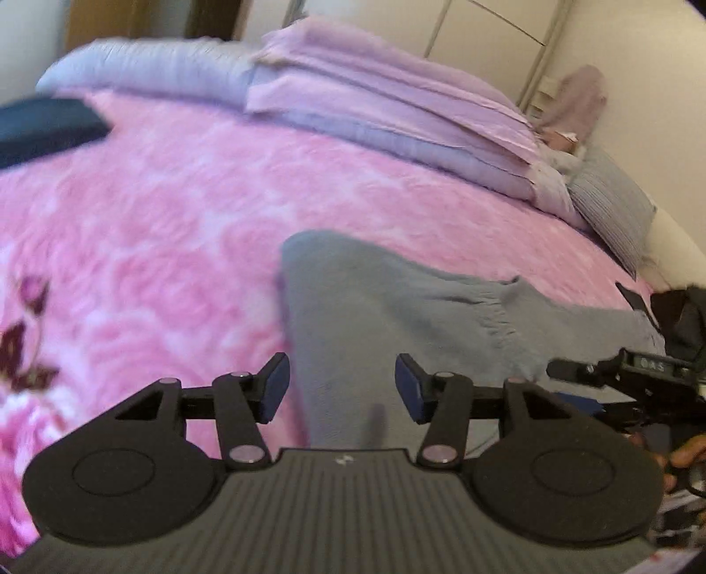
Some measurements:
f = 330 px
Depth reading at the grey pillow @ (613, 207) (meters)?
=> Approx. 0.837 m.
How much distance separates the camera from the pink floral bedspread @ (154, 230) (meters)?
=> Approx. 0.296 m.
What's the range from the camera to the spot at pixel (350, 229) (meters)?
=> Approx. 0.422 m.
How far back from the lens is the spot at pixel (321, 51) (meters)?
=> Approx. 0.569 m.
Which has the lower depth value, the spot at pixel (580, 266) or the spot at pixel (433, 477)?
=> The spot at pixel (433, 477).
If I drew a straight line from the pink floral bedspread @ (154, 230) to the spot at pixel (488, 38), how long would it be (meters)?
=> Approx. 2.354 m.
